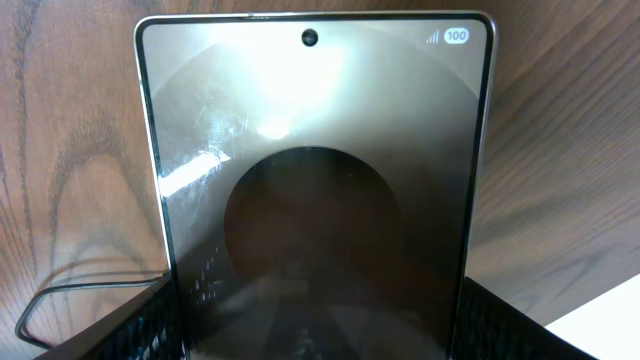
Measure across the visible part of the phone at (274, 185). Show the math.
Real size ~ 8.0 cm
Endpoints: (156, 185), (474, 185)
Size in pixels = 474 - 156 = 318 px
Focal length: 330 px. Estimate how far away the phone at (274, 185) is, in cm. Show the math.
Depth = focal length * real size / size in pixels = 330 * 8.0 / 318 = 8.3 cm
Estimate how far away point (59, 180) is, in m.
0.211
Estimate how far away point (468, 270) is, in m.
0.338
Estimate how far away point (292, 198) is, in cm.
8.3
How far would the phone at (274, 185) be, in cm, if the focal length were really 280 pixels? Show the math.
Depth = focal length * real size / size in pixels = 280 * 8.0 / 318 = 7.0 cm
